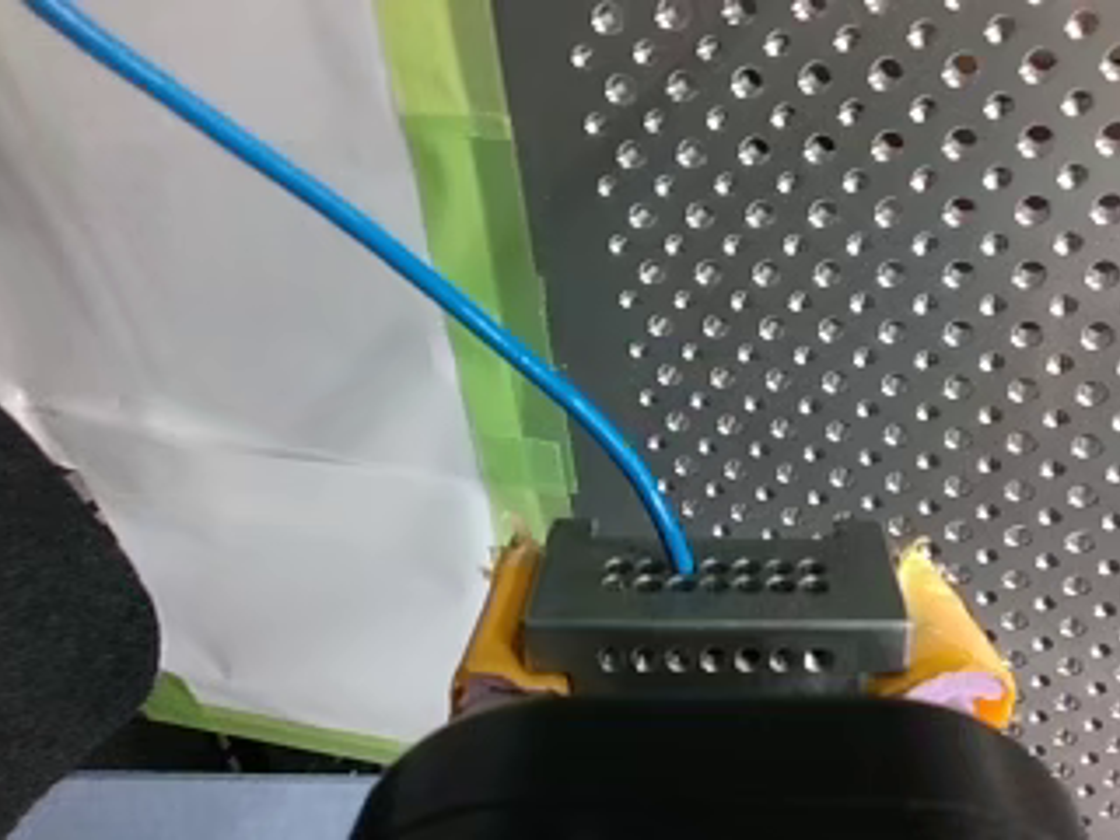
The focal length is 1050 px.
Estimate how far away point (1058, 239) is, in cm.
30.7
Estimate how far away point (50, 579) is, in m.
0.574
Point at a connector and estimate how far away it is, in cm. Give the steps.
Location: (715, 607)
Edge pixels: (526, 607), (904, 607)
Size in the image = 904 - 526 = 378 px
Actual size ≈ 4.1 cm
Distance = focal length * actual size / size in the image = 1050 * 4.1 / 378 = 11.4 cm
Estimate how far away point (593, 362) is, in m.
0.382
